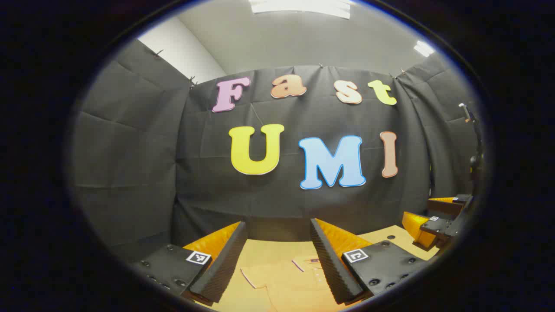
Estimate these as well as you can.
What distance separates the spot at (301, 87) from the camera?
Answer: Roughly 37.6 inches from the viewpoint.
What distance separates the spot at (220, 106) from the camera?
Answer: Roughly 39.6 inches from the viewpoint.
What distance separates the spot at (328, 88) from the camera?
Answer: Roughly 35.6 inches from the viewpoint.
What distance separates the spot at (286, 60) from the camera?
Answer: Roughly 81.4 inches from the viewpoint.
